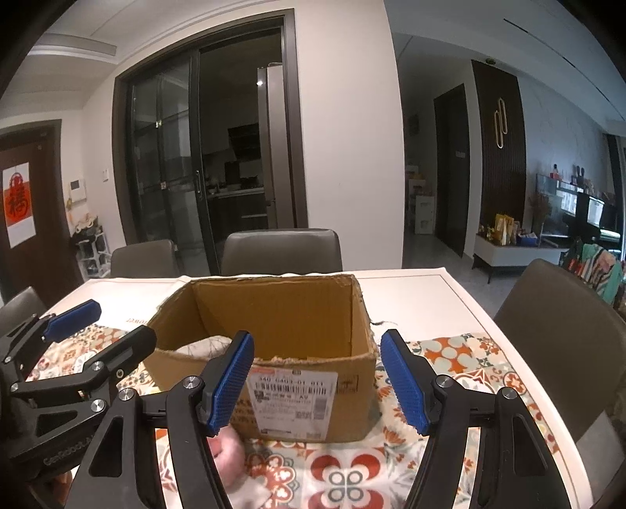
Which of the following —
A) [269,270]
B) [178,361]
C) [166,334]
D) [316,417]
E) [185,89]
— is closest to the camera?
[178,361]

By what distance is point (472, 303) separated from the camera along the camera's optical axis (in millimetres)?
450

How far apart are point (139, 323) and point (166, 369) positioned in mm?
403

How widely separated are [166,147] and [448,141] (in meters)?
3.090

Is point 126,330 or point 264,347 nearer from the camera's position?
point 264,347

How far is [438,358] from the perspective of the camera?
0.333 meters

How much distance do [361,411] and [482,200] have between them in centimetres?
250.4

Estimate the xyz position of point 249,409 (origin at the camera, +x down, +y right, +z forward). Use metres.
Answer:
(0.133, -0.064, 0.196)

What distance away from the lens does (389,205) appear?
52.83 inches

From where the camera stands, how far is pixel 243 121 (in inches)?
114.82

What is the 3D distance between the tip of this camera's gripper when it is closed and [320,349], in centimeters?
22.1

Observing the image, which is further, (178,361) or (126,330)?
(126,330)

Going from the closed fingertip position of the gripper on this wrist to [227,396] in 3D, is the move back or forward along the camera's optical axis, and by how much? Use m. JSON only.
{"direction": "back", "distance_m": 0.051}

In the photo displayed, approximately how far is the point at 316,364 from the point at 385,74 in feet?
4.970

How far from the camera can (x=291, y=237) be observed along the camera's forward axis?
0.683 m

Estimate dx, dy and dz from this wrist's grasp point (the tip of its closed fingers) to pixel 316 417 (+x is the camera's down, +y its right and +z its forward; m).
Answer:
(0.103, -0.001, 0.068)

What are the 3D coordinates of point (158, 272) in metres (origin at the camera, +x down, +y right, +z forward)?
(0.009, -0.559, 0.723)

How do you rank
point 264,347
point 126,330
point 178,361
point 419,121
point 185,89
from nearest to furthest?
point 178,361
point 264,347
point 126,330
point 185,89
point 419,121

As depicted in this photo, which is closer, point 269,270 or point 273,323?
point 273,323

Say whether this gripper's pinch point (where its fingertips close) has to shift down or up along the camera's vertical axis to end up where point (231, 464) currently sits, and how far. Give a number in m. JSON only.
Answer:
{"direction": "down", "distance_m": 0.151}

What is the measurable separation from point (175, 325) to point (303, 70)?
1.444 m

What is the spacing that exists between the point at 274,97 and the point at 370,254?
48.09 inches

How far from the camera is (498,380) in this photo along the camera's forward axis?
26.0 centimetres

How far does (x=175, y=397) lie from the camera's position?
0.063 m

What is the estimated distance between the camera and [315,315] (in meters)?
0.313

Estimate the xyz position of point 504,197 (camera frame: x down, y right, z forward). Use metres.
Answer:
(-0.746, 1.945, 1.865)

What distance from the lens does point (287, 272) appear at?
2.242ft
